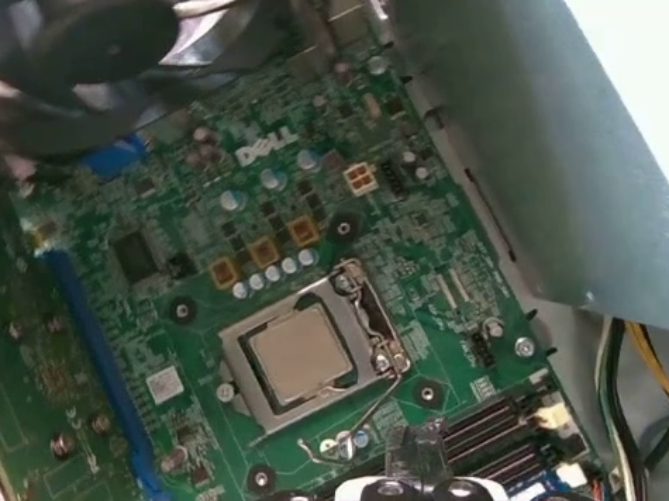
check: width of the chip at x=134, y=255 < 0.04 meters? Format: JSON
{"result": true}
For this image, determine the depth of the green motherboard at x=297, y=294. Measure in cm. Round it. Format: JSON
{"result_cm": 23}
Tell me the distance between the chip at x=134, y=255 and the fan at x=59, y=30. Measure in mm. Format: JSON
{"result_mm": 126}
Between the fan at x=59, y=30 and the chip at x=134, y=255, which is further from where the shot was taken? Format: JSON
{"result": "chip"}
